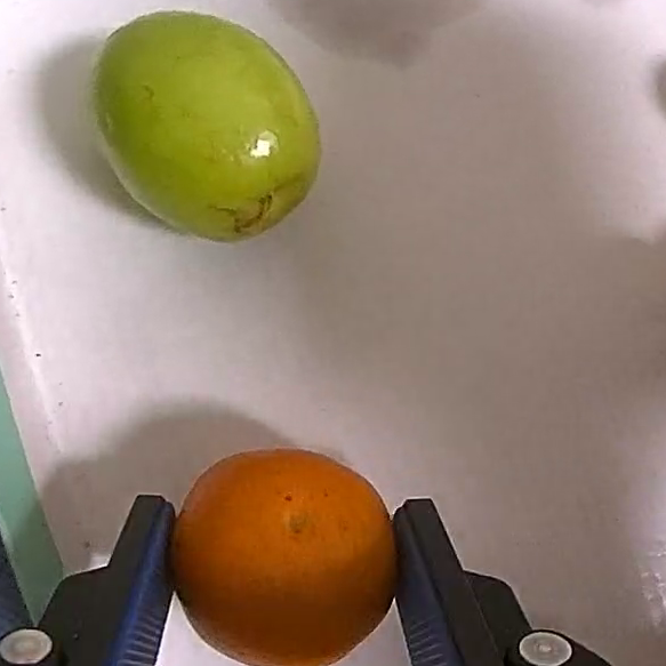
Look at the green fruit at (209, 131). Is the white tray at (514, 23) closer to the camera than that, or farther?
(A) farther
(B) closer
A

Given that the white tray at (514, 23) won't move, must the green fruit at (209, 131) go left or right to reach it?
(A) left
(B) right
B

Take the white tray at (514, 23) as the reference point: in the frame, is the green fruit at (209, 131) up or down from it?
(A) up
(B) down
B

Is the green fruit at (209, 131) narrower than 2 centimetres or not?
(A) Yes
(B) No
B

